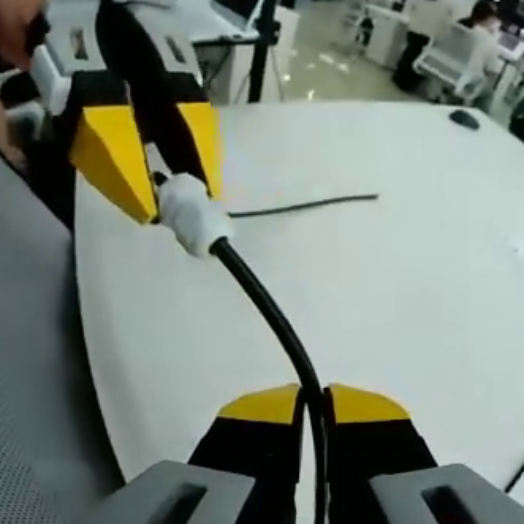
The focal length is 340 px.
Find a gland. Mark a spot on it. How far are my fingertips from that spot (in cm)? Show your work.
Where the fingertips would meet: pixel (310, 376), depth ≈ 12.5 cm
Gland: pixel (187, 212), depth ≈ 11.1 cm
Forward = object depth − fingertip depth = 11.1 − 12.5 = -1.4 cm
Right of the fingertips ≈ -4.3 cm
Down from the fingertips ≈ -6.5 cm
Distance = √(forward² + right² + down²) = √((-1.4)² + (-4.3)² + (-6.5)²) = 7.9 cm
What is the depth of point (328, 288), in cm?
35.3
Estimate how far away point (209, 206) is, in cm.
11.3
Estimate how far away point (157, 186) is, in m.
0.118
